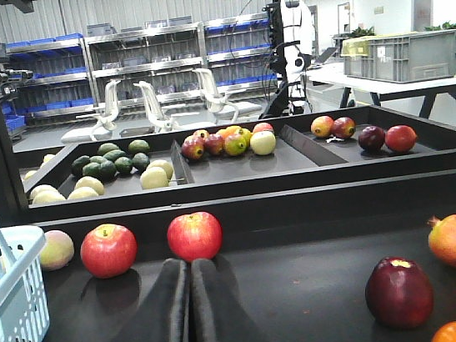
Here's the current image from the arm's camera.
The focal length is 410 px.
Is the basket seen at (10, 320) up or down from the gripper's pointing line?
Down.
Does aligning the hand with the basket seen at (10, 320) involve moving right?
no
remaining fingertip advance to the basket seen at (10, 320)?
11.7 in forward.
